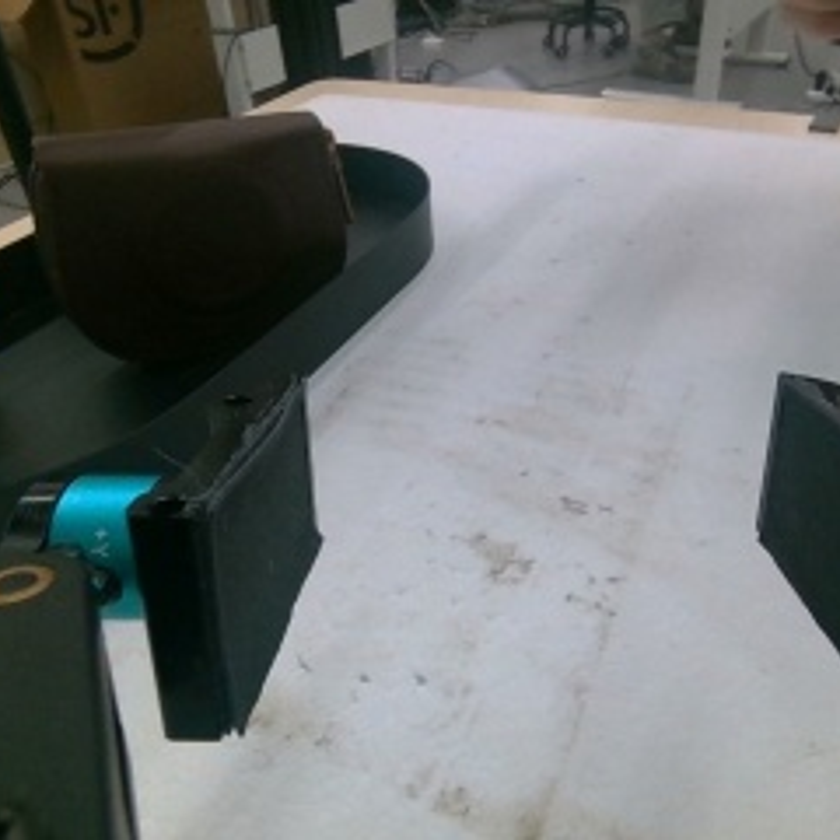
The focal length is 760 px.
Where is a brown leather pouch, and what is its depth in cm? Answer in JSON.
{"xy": [190, 211], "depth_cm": 26.6}
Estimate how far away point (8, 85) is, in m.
0.299
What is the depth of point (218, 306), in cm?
28.9
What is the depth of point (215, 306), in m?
0.288
